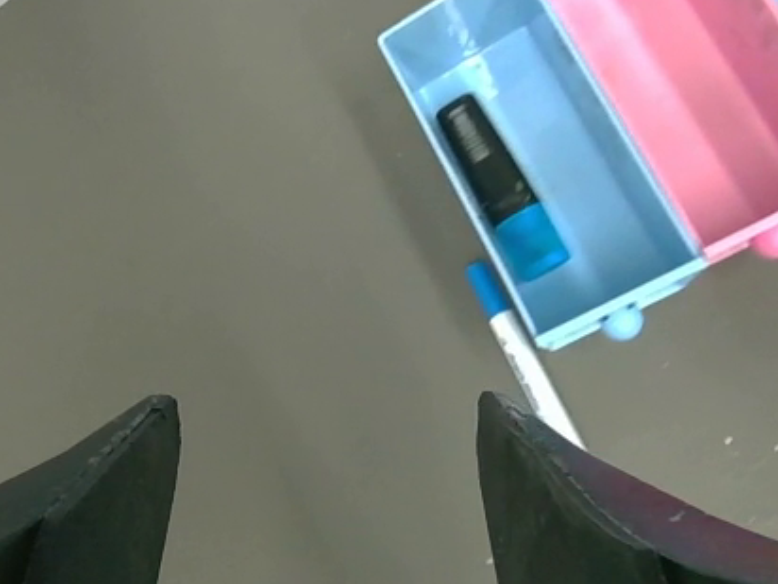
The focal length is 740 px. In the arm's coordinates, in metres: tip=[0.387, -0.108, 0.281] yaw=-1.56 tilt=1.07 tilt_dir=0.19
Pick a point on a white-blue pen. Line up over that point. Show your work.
White-blue pen: pixel (525, 363)
Where the gripper would land: (480, 429)
Offset right in the picture ≈ 0.025 m
Offset up in the picture ≈ 0.033 m
Picture right, in the arm's axes = (cos(yaw), sin(yaw)) = (cos(-1.56), sin(-1.56)) = (0.011, -1.000)
Picture up, in the arm's axes = (-sin(yaw), cos(yaw)) = (1.000, 0.011)
Move = offset right × picture right + offset up × picture up = 0.025 × (0.011, -1.000) + 0.033 × (1.000, 0.011) = (0.033, -0.025) m
New position = tip + move = (0.387, -0.108) + (0.033, -0.025) = (0.420, -0.133) m
Length of the move = √(0.033² + (-0.025)²) = 0.041 m
Lined up before moving (within 0.02 m)? 0.041 ≥ 0.02, so no
